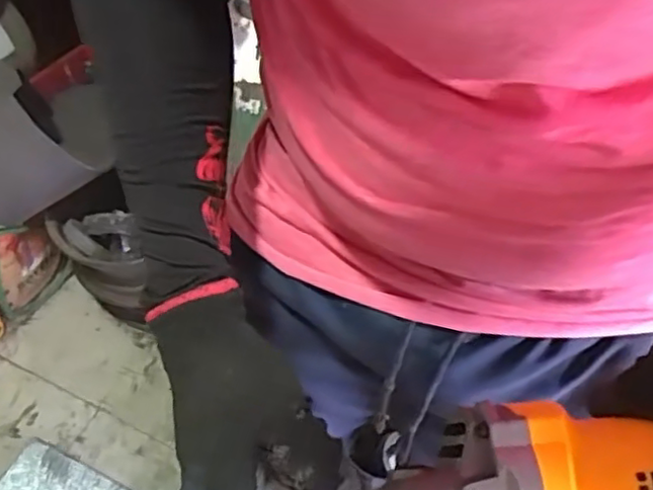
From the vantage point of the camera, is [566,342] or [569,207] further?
[566,342]

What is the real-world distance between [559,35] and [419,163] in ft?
0.295

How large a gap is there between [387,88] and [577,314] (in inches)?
7.90

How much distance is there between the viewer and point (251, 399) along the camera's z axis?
356 mm

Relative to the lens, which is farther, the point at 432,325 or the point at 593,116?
the point at 432,325

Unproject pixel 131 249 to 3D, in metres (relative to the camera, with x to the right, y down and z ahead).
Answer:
(-0.410, 0.010, 1.338)

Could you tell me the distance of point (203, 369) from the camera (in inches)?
14.38

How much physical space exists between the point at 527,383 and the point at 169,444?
970 millimetres

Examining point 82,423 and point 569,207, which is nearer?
point 569,207

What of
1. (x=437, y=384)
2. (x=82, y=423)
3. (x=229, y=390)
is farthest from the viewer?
(x=82, y=423)

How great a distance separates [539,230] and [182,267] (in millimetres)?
188

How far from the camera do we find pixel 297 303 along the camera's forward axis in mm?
481

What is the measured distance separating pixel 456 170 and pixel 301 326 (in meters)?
0.217

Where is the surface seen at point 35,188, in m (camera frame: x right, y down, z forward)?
(-0.725, -0.142, 1.572)

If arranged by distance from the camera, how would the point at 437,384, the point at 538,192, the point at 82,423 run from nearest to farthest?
the point at 538,192, the point at 437,384, the point at 82,423

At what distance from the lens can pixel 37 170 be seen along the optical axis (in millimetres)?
1594

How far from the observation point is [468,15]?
24.6 cm

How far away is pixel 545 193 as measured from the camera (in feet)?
1.045

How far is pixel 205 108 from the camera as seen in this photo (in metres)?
0.410

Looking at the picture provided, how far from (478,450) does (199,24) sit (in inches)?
11.31

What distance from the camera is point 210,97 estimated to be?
412 mm

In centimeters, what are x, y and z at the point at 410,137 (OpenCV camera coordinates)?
(3.4, -4.6, 31.6)

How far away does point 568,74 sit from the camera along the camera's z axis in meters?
0.267
